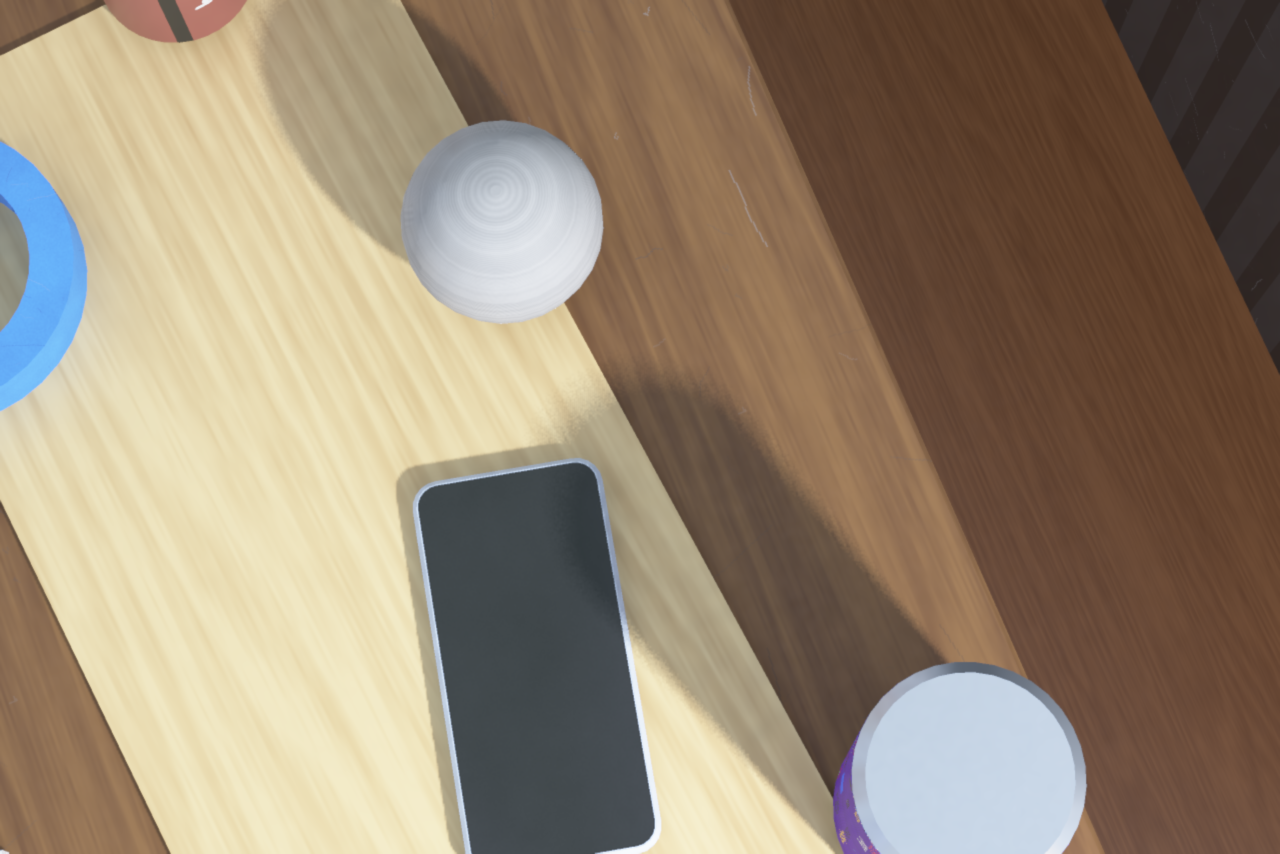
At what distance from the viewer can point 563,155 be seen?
3.149 feet

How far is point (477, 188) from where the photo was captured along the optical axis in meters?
0.943

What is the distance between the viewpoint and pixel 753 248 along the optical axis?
1015 millimetres

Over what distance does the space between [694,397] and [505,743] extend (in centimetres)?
14.5

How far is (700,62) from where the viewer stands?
1.032 m

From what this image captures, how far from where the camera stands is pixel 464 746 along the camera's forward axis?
962 mm

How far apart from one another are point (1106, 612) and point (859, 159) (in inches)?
13.08

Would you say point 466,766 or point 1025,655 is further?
point 1025,655

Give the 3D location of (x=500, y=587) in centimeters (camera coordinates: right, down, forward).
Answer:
(-5.0, 5.7, 97.5)

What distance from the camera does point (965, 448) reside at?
1722 mm

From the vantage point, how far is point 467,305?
962 mm

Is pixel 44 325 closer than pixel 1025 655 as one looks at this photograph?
Yes

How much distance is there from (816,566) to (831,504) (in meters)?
0.024

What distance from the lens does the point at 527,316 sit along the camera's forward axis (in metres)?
0.970

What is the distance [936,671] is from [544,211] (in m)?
0.214

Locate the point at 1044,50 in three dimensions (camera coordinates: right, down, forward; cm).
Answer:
(26.5, -24.6, 178.3)
